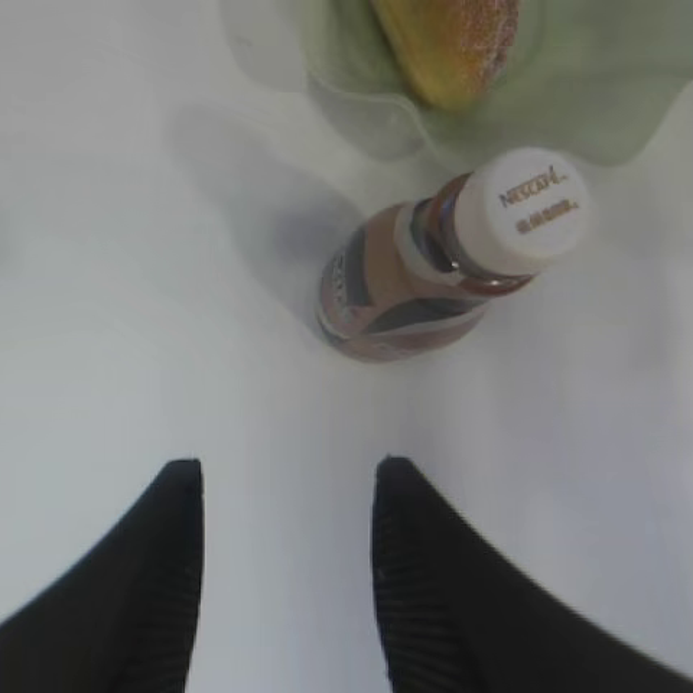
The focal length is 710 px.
Of the bottle and the bread, the one the claw is nearest to is the bottle.
